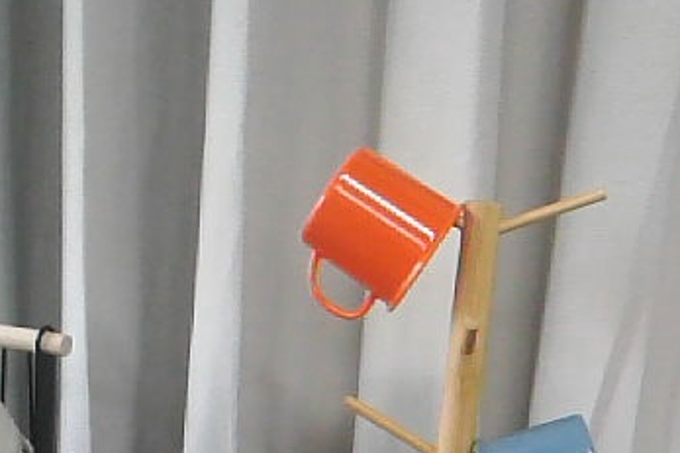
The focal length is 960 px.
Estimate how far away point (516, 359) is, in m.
0.734
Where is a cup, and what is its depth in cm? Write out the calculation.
Location: (379, 222)
Endpoints: (315, 207), (418, 273)
Size in pixels = √((418 − 315)² + (273 − 207)²) = 122 px
Actual size ≈ 6.7 cm
Distance from the camera = focal length × actual size ÷ size in pixels = 960 × 6.7 ÷ 122 = 52.7 cm
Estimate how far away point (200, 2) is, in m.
0.714
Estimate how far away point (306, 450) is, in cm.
77.2
